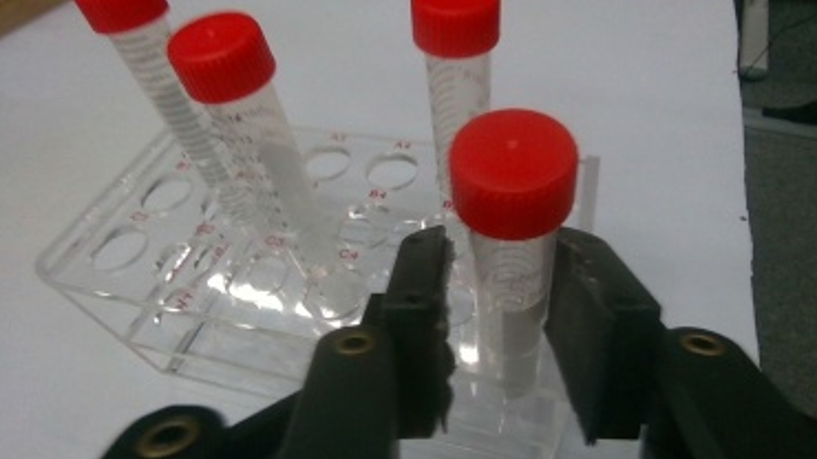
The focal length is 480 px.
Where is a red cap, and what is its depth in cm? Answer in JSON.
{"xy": [513, 151], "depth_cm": 6.2}
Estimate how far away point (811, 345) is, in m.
0.82
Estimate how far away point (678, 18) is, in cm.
33.8
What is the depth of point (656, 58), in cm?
31.0
